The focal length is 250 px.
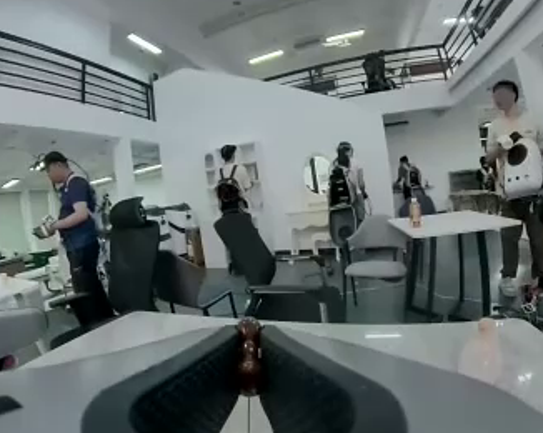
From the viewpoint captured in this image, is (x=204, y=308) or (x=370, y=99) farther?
(x=370, y=99)

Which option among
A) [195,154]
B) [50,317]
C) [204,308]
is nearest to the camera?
[204,308]

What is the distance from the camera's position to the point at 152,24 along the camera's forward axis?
4573mm

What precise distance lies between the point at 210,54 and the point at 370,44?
4.59 m

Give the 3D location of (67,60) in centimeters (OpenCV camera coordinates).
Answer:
(-328.7, -254.8, 294.7)

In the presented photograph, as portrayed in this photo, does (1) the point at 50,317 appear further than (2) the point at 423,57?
No

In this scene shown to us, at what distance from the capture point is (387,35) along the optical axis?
5824mm

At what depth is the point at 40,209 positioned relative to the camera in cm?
539.1

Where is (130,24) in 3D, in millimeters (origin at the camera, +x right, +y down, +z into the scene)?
(-2944, -4121, 4085)

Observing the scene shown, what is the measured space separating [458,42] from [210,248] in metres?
5.91

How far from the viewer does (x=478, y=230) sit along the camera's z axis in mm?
1183

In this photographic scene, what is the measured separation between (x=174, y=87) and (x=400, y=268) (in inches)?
185.19

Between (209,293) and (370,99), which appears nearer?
(209,293)

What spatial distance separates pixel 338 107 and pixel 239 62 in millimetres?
5532

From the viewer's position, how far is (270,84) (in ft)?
11.90

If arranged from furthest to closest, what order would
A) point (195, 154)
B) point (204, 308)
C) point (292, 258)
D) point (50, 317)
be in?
point (195, 154)
point (292, 258)
point (50, 317)
point (204, 308)

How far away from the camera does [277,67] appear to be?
697.8 cm

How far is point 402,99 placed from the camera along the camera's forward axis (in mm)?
4143

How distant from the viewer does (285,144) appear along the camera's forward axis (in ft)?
11.89

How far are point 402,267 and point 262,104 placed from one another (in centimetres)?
308.6

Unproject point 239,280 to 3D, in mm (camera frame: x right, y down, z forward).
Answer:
(-410, 823, 3142)

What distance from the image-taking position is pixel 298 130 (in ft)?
11.67

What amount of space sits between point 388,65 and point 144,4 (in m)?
5.54
